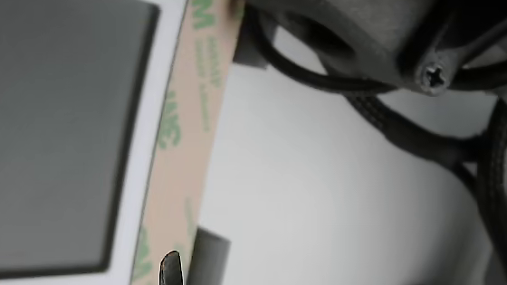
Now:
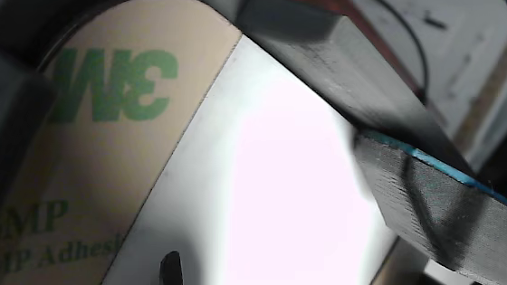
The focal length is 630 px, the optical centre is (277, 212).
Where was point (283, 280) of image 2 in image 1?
out of view
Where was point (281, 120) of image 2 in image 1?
out of view
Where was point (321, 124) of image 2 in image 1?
out of view
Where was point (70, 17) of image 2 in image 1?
out of view
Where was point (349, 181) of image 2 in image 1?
out of view
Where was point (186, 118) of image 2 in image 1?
out of view
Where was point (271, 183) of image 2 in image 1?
out of view
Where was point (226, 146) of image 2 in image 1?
out of view
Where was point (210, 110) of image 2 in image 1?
out of view
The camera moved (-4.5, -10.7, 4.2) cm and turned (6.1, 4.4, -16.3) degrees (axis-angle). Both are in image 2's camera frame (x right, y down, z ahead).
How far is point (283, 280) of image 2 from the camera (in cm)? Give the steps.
Same point in image 1: out of view, so can't triangulate
Depth by eye ≈ 15.4 cm
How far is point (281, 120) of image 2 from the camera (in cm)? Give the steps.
Same point in image 1: out of view, so can't triangulate
Depth by eye ≈ 12.6 cm
